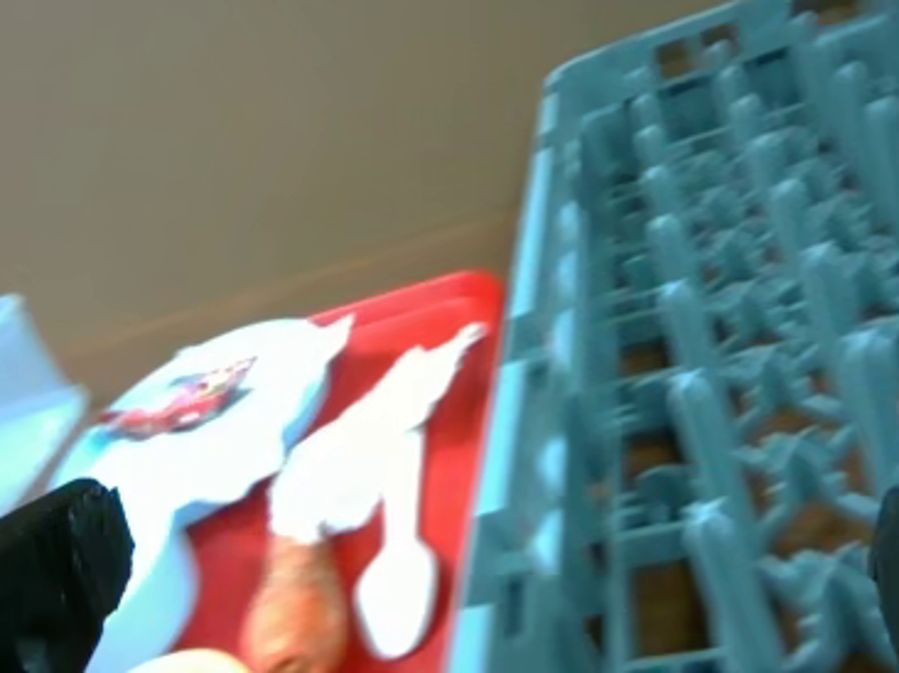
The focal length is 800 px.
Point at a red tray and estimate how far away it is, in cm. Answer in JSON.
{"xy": [413, 315], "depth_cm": 54.4}
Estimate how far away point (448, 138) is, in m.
0.611
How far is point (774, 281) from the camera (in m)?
0.405
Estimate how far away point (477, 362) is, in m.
0.464
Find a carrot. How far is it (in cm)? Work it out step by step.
Pixel: (293, 637)
Endpoints: (254, 602), (345, 602)
Apparent span = 345 - 254 = 91 px
Real span: about 3.5 cm
Distance = focal length * real span / apparent span = 800 * 3.5 / 91 = 30.8 cm
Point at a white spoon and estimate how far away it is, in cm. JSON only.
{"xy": [396, 588], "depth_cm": 33.0}
